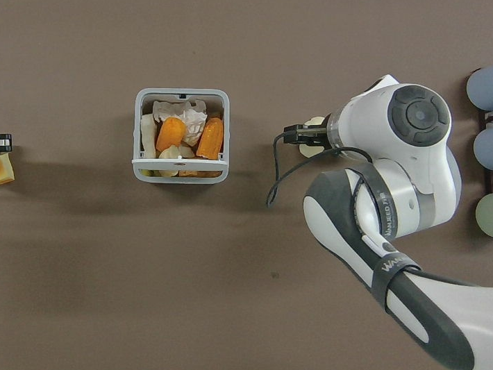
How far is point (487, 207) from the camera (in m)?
0.836
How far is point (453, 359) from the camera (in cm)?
41.9
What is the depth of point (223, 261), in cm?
85.3
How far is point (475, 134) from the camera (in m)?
0.879
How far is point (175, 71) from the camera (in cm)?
89.5
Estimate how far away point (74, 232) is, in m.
0.856
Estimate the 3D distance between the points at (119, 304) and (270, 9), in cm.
61.8
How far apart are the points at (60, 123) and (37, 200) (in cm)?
14.6
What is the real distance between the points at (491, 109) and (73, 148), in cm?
76.8
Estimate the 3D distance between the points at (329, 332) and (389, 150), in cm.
44.3
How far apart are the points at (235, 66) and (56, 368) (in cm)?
62.5
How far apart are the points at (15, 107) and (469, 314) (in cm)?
77.1
